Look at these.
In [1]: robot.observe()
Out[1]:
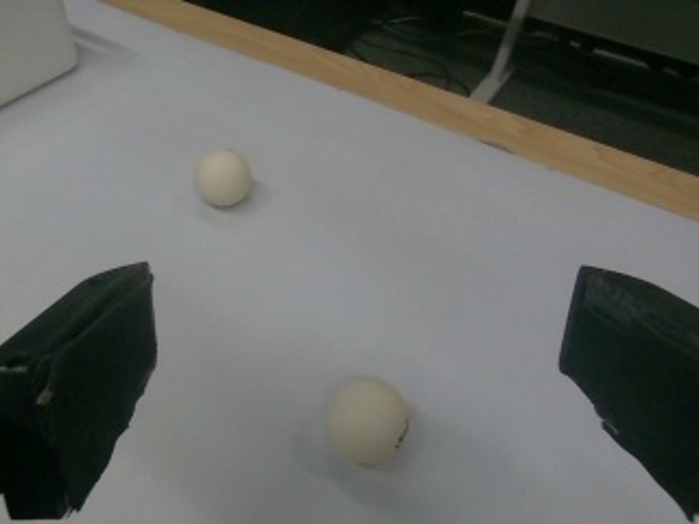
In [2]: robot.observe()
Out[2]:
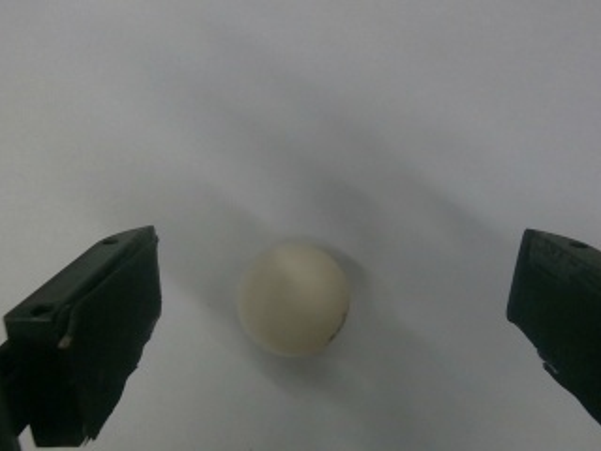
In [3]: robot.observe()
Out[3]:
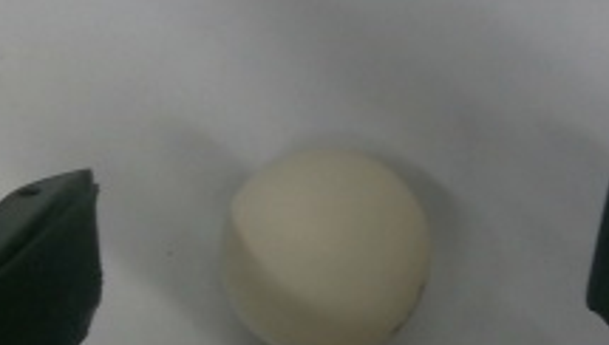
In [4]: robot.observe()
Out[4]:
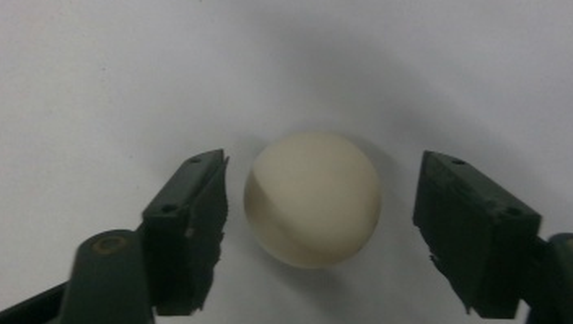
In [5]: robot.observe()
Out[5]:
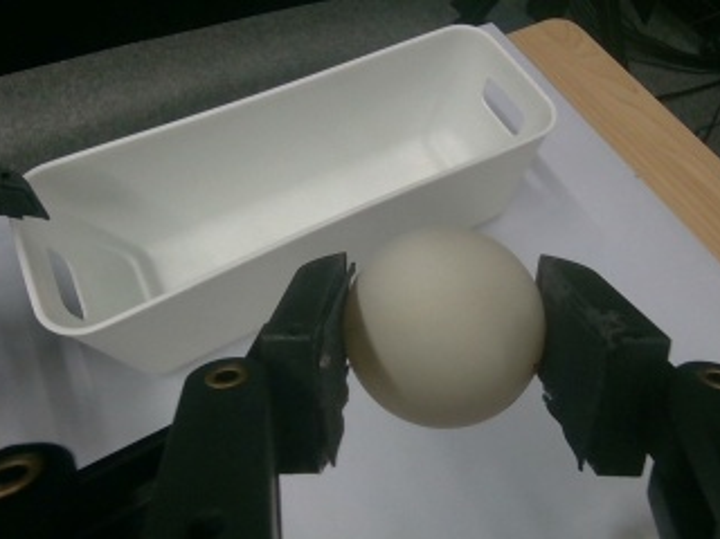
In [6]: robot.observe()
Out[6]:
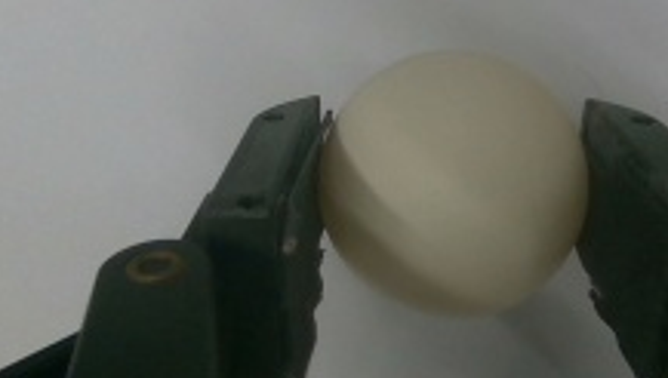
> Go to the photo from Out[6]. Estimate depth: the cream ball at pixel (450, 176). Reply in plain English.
Estimated at 0.088 m.
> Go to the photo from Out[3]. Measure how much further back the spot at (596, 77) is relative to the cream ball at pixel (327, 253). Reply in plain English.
Roughly 0.043 m.
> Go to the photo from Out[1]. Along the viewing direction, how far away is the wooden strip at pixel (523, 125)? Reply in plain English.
It's 0.485 m away.
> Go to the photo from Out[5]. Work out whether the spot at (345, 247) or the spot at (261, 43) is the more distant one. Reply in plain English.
Probably the spot at (261, 43).
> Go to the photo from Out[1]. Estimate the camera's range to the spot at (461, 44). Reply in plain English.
Looks like 1.980 m.
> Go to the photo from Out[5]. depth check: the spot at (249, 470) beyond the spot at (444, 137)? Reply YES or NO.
NO
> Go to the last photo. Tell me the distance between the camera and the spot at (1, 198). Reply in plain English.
Maybe 0.167 m.
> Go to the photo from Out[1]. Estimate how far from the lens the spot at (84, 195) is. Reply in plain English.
It's roughly 0.327 m from the lens.
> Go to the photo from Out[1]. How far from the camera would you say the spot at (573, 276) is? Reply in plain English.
It's 0.333 m away.
